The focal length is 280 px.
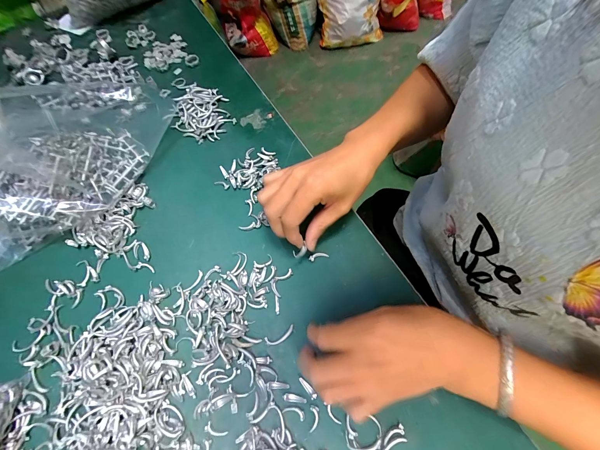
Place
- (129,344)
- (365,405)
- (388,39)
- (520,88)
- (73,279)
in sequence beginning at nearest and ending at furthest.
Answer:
(520,88) < (365,405) < (129,344) < (73,279) < (388,39)

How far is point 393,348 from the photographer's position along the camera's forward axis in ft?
0.66

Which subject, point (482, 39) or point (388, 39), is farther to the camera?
point (388, 39)

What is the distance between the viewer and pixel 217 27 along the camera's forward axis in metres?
1.57

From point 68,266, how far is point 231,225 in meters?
0.18

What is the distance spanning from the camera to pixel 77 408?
0.25m

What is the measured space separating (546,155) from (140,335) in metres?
0.35

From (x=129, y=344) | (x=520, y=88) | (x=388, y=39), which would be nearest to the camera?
(x=520, y=88)

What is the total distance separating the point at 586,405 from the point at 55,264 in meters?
0.49

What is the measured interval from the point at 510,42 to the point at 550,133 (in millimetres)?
72

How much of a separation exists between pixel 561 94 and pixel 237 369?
307 mm

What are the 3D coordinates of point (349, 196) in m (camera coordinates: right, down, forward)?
(0.047, -0.027, 0.264)

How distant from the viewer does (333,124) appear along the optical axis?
123.8 cm

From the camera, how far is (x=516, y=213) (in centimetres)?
18.9

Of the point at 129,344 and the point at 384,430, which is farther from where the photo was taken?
the point at 129,344

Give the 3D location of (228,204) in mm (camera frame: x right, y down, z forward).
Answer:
(-84, -24, 331)

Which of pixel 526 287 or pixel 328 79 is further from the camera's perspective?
pixel 328 79

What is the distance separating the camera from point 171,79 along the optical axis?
42.6cm

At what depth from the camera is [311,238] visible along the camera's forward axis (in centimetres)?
28.0

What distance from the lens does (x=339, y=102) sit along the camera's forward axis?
1325mm

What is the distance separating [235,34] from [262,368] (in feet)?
5.73

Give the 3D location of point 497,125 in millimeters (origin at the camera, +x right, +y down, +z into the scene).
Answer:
(138, -69, 195)

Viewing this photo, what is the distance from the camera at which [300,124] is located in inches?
49.28
